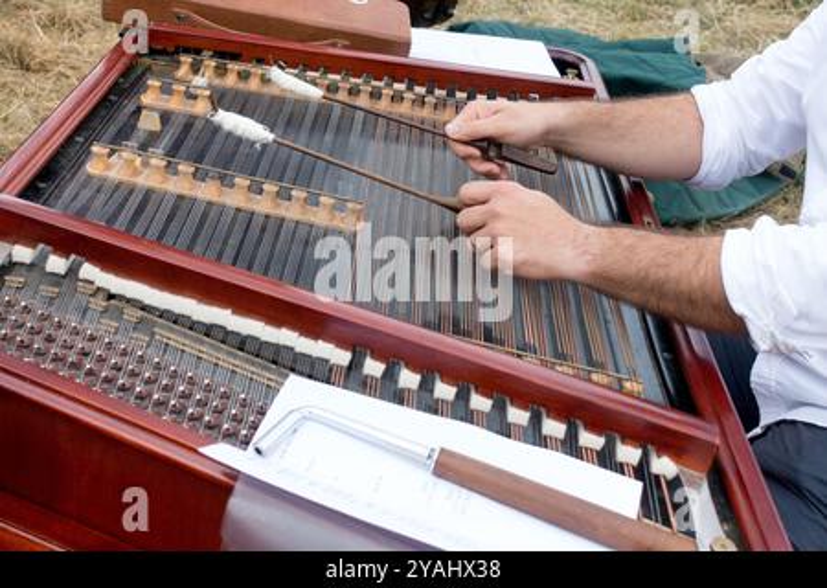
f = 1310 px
the sheet music at 412,484 actual length (centimetres): 29.0
sensor-to-sheet music at 412,484 distance (centimetres): 88.5
